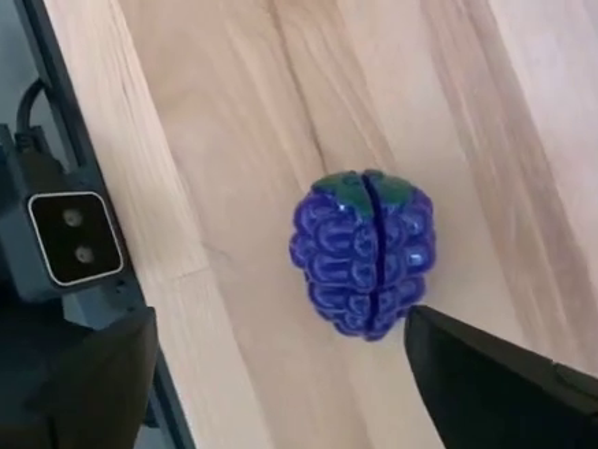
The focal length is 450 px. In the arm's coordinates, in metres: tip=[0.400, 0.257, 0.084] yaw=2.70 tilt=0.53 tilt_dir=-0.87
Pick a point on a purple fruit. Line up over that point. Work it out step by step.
Purple fruit: at (364, 237)
Where the gripper would land: (329, 289)
Gap right in the picture ≈ 0.012 m
Gap up in the picture ≈ 0.018 m
Picture right, in the arm's axes = (cos(yaw), sin(yaw)) = (cos(2.70), sin(2.70)) = (-0.904, 0.427)
Picture up, in the arm's axes = (-sin(yaw), cos(yaw)) = (-0.427, -0.904)
Move = gap right · picture right + gap up · picture up = 0.012 · (-0.904, 0.427) + 0.018 · (-0.427, -0.904) = (-0.019, -0.011) m
New position = tip + move = (0.400, 0.257) + (-0.019, -0.011) = (0.381, 0.246) m
Length of the move = √((-0.019)² + (-0.011)²) = 0.022 m
Lined up before the move (within 0.02 m)? 0.022 ≥ 0.02, so no
